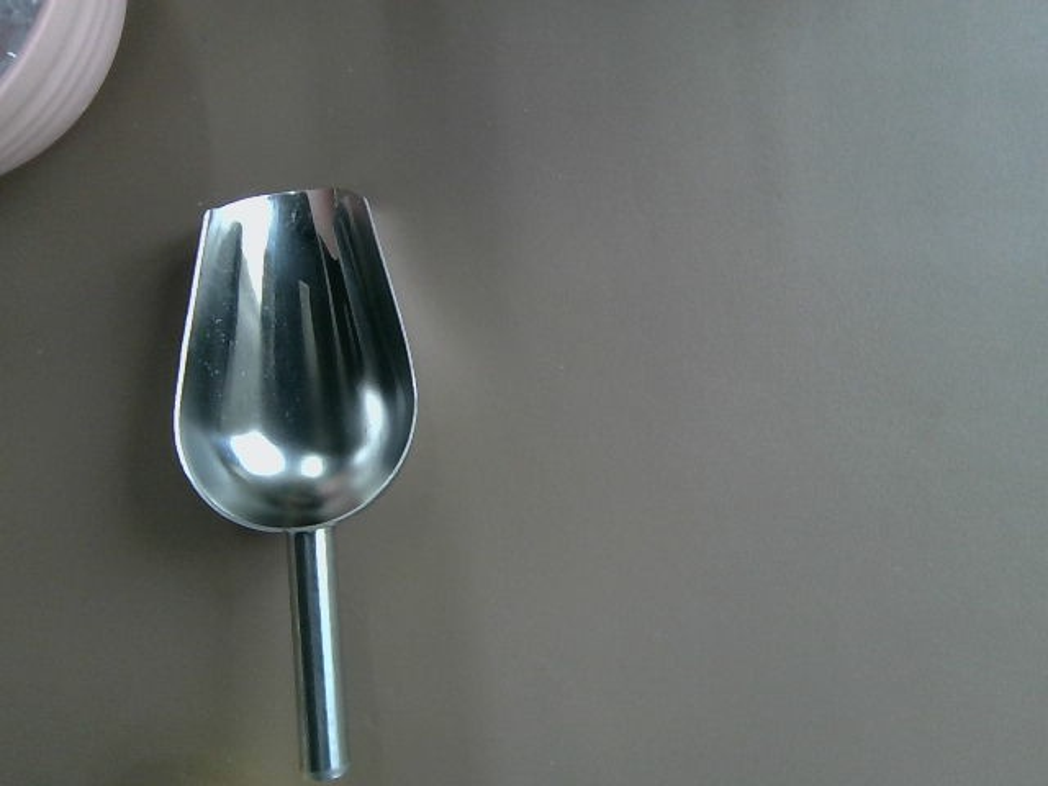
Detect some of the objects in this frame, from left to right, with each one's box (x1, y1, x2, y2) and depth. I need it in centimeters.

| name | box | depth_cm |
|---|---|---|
| pink plastic container | [0, 0, 126, 174] | 25.9 |
| stainless steel scoop | [175, 188, 416, 779] | 31.4 |

